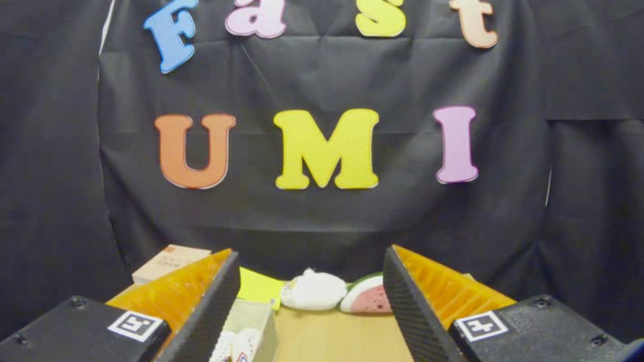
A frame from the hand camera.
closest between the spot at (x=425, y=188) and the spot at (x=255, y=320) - the spot at (x=255, y=320)
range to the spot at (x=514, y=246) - 1005 mm
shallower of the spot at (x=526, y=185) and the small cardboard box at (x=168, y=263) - the small cardboard box at (x=168, y=263)
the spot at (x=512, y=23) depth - 838 mm
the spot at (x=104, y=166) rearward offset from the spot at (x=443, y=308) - 935 mm
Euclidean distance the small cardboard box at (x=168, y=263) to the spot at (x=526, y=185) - 1256 mm
